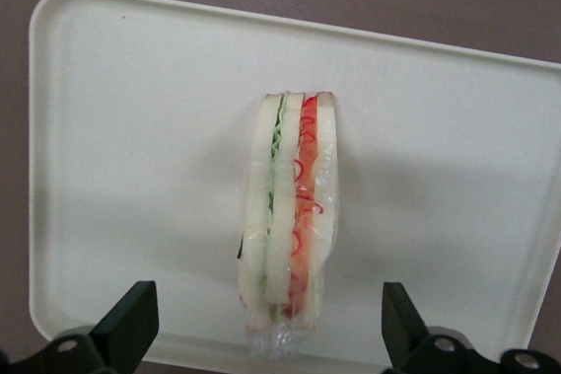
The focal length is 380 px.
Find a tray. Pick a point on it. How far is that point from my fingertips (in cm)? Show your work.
Where the fingertips would meet: at (273, 287), depth ≈ 16.3 cm
Tray: at (456, 170), depth ≈ 27.1 cm
Forward = object depth − fingertip depth = 27.1 − 16.3 = 10.8 cm
Right of the fingertips ≈ 12.3 cm
Down from the fingertips ≈ -4.9 cm
Distance = √(forward² + right² + down²) = √(10.8² + 12.3² + (-4.9)²) = 17.1 cm
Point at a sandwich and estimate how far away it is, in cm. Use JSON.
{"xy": [287, 219], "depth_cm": 20.4}
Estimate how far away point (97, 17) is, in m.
0.25
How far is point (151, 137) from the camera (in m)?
0.27
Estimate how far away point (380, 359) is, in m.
0.30
